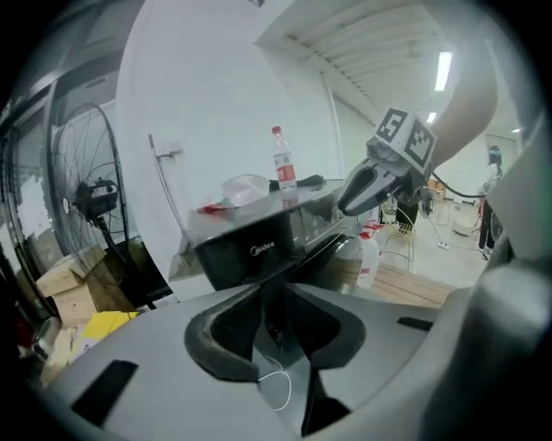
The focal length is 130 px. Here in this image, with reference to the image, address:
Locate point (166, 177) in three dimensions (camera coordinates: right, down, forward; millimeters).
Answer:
(-667, -270, 651)

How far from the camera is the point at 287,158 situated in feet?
1.38

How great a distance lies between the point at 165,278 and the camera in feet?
2.36

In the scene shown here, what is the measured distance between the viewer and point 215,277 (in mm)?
195

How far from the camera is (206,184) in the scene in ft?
2.66

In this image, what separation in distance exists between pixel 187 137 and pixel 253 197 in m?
0.73

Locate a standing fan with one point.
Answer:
(95, 199)

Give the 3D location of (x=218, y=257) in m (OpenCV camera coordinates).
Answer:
(-0.089, 0.059, 0.194)

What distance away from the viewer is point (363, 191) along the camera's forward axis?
0.18 meters

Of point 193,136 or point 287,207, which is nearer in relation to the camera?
point 287,207

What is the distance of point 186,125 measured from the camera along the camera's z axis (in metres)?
0.64

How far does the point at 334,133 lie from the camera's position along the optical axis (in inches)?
60.88

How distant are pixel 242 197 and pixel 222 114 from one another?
84.6cm

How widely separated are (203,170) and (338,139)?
1807 millimetres

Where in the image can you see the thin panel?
(316, 258)

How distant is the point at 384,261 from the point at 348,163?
1.88 m

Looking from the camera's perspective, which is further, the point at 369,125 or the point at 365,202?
the point at 369,125

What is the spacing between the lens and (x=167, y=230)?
0.69 metres

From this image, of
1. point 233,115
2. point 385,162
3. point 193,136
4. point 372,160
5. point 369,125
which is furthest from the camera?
point 369,125
